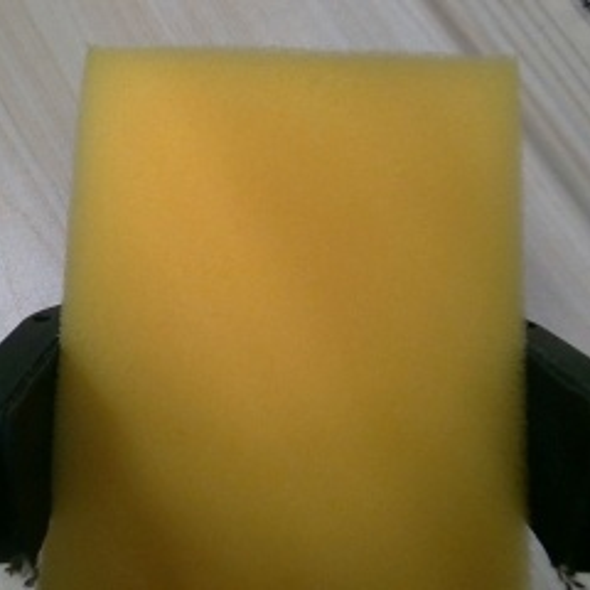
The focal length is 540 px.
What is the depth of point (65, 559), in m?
0.071
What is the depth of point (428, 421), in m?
0.068
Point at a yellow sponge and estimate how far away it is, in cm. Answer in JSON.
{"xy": [288, 443], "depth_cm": 6.8}
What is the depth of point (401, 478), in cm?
6.7
